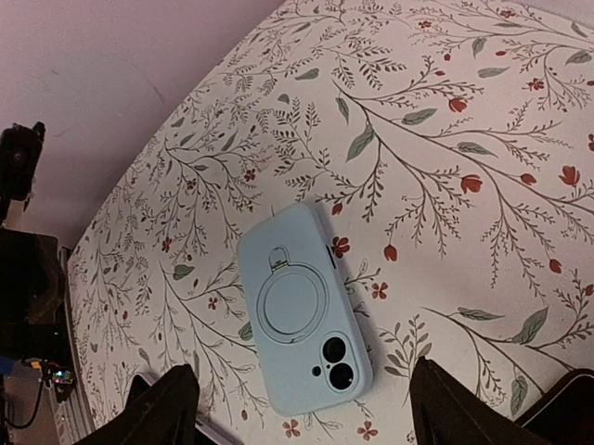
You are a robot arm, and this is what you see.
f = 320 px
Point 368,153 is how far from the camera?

Roughly 247 millimetres from the viewpoint.

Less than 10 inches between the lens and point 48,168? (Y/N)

N

